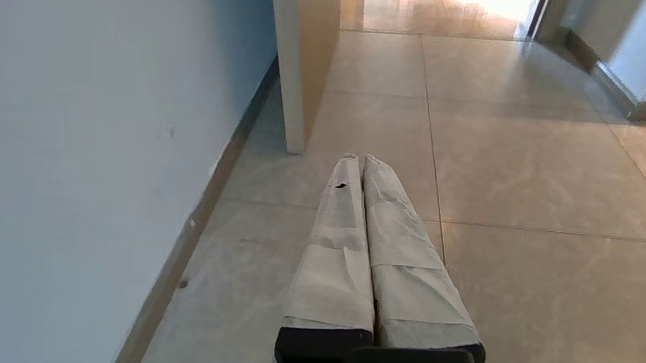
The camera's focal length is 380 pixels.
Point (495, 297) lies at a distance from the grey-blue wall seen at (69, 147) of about 84.8 cm.
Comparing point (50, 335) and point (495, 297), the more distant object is point (495, 297).
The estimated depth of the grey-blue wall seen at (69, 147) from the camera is 51.8 cm.
